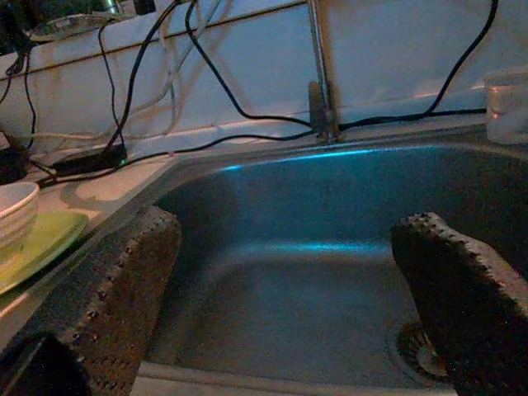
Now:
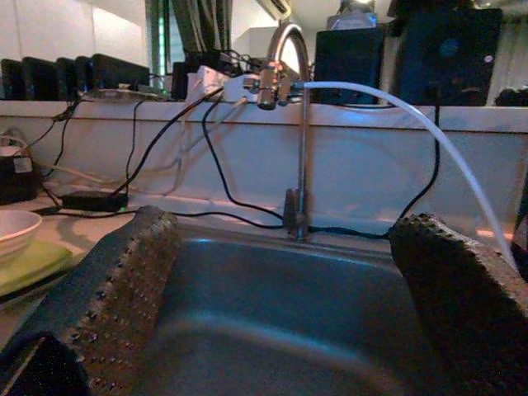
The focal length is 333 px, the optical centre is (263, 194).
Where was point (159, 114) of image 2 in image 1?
[130, 36]
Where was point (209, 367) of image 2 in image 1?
[269, 296]
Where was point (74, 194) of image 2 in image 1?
[65, 159]
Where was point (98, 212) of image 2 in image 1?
[98, 171]
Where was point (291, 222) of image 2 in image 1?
[320, 121]
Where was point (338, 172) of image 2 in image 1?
[360, 52]
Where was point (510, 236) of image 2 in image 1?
out of view
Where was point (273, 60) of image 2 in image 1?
out of view
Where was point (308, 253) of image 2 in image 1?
[348, 153]
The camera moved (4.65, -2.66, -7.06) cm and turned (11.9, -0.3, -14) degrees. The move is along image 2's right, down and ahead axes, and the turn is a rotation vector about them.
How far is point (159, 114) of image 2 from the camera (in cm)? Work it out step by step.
Match in image 1: (130, 36)
Lens distortion: small
Without the rotation = (130, 36) rotated by (-11.9, 0.3, 14) degrees = (173, 89)
Parallax in y = 89 - 114 = -25 px
Pixels from centre = 89 - 194 = -105 px
Depth = (focal length * move down - pixels from centre * move ahead) / parallax = (333 * (-2.66) - (-105) * (-7.06)) / (-25) = (-885.78 - 741.3) / (-25) = -1627.08 / (-25) = 65.1 cm
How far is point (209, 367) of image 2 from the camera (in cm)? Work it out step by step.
Match in image 1: (269, 296)
Lens distortion: small
Without the rotation = (269, 296) rotated by (-11.9, 0.3, 14) degrees = (235, 376)
Parallax in x = 235 - 209 = 26 px
Pixels from centre = 235 - 263 = -28 px
Depth = (focal length * move right - pixels from centre * move ahead) / parallax = (333 * 4.65 - (-28) * (-7.06)) / 26 = (1548.45 - 197.68) / 26 = 1350.77 / 26 = 52.0 cm
